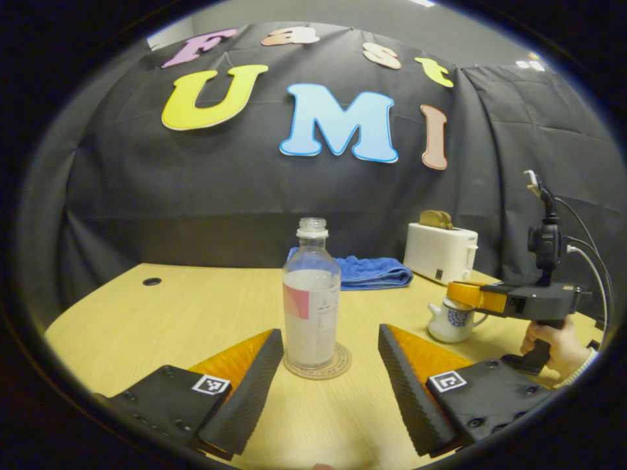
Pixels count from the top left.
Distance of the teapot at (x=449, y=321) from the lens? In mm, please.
255 millimetres

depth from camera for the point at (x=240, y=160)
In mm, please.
550 millimetres

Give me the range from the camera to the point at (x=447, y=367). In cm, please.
6.6 centimetres

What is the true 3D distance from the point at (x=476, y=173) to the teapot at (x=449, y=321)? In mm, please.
809 millimetres

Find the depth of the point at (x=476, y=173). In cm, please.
67.9 centimetres

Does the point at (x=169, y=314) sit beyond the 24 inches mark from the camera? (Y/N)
N

